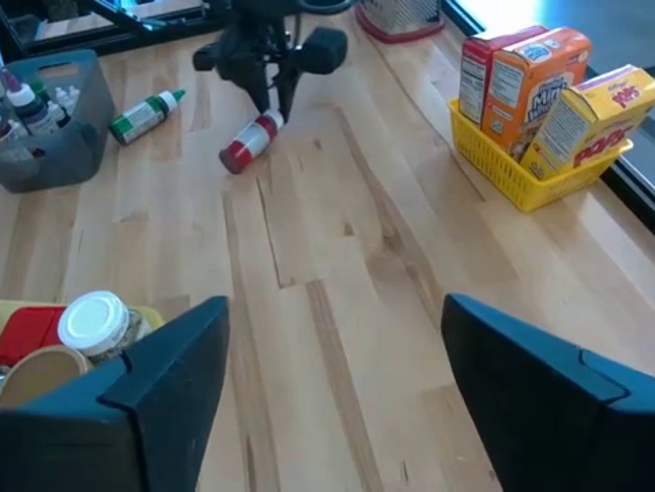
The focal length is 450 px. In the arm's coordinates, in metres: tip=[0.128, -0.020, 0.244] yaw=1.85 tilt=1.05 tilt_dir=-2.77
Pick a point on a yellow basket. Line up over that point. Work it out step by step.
Yellow basket: pixel (530, 192)
Going straight down, the gripper lands: below the image
Gap right in the image ≈ 0.173 m
Gap up in the image ≈ 0.251 m
Image right, in the arm's axes = (cos(yaw), sin(yaw)) = (cos(1.85), sin(1.85)) = (-0.276, 0.961)
Image up, in the arm's axes = (-sin(yaw), cos(yaw)) = (-0.961, -0.276)
Move = gap right × image right + gap up × image up = 0.173 × (-0.276, 0.961) + 0.251 × (-0.961, -0.276) = (-0.289, 0.097) m
New position = tip + move = (0.128, -0.020) + (-0.289, 0.097) = (-0.161, 0.077) m
Distance to move = √((-0.289)² + 0.097²) = 0.305 m
Lined up to begin with (within 0.02 m)? 0.305 ≥ 0.02, so no
